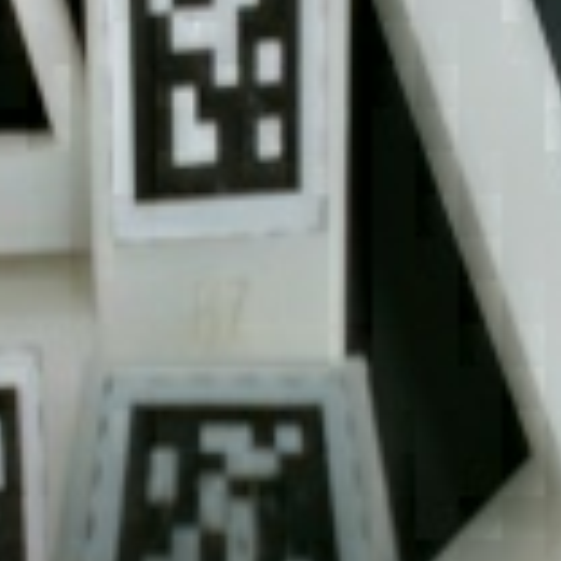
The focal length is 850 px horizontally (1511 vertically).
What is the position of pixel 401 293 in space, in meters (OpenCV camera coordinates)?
(0.029, 0.002, 0.210)

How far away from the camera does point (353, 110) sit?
201mm

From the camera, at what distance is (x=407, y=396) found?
0.701ft

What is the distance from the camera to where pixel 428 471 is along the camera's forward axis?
0.217 m

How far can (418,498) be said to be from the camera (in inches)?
8.56

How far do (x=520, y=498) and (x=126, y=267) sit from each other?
0.440ft

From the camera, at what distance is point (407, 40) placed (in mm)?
180

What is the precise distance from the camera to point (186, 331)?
11.2 centimetres

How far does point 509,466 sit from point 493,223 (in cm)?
5.1

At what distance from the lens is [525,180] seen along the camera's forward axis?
0.183 meters

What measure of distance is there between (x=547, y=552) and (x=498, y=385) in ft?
0.088

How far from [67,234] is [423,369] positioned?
0.383 feet

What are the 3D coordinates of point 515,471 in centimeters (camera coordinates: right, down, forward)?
(5.8, 2.7, 22.1)

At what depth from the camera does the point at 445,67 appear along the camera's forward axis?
17.6 centimetres

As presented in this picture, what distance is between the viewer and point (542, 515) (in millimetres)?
208

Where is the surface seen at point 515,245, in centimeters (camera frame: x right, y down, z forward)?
(4.8, -0.4, 18.5)
